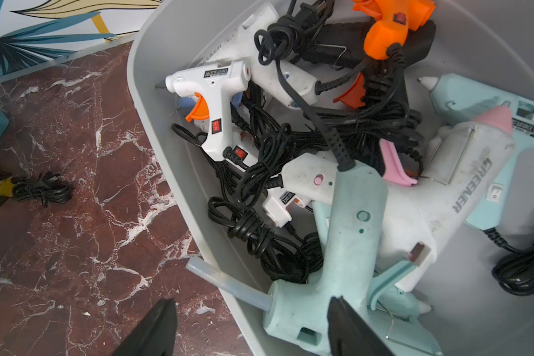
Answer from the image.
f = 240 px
The light grey storage box near column 505, row 21 lies to the gripper's right.
The forward distance from the fingertips along the gripper's pointing direction to the light grey storage box near column 505, row 21 is 18.1 cm.
